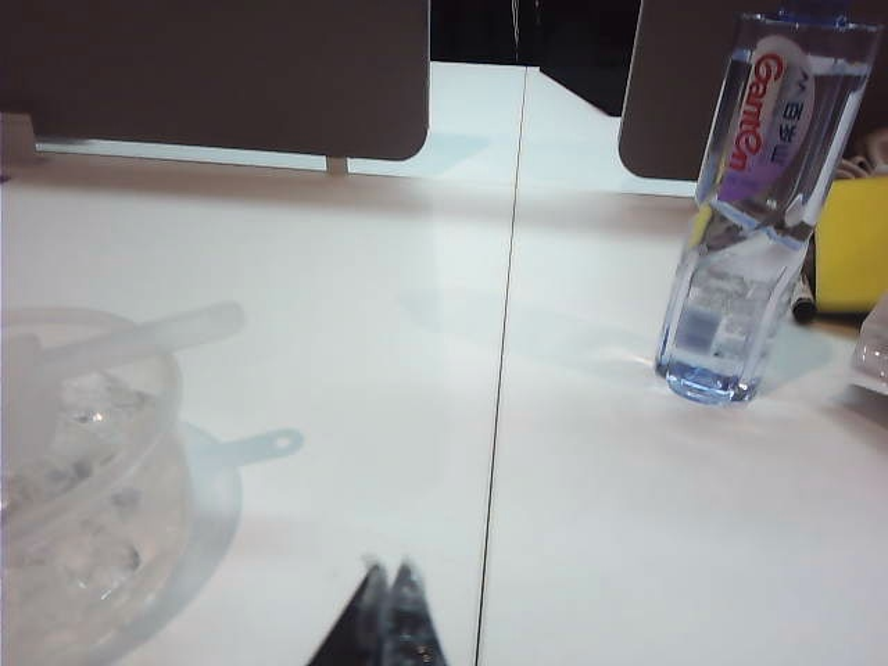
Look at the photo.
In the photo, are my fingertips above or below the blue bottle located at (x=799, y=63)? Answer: Below.
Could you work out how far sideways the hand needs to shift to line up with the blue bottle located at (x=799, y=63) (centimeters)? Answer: 15.6cm to the right.
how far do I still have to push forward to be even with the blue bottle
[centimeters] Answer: 23.9cm.
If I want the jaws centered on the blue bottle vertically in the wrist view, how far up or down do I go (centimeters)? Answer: 3.7cm up.
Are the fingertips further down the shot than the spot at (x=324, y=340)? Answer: Yes.
